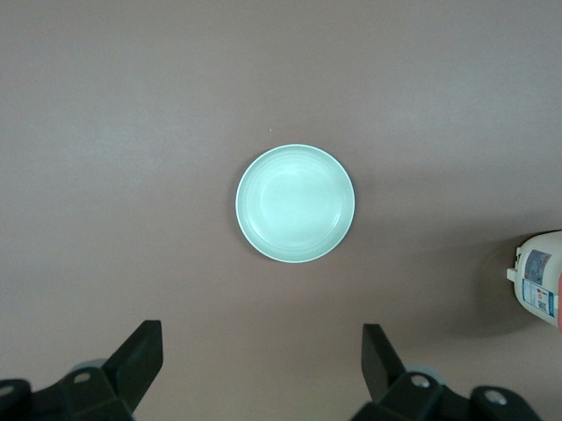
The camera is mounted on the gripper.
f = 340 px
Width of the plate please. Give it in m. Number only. 0.186
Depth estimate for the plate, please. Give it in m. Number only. 0.541
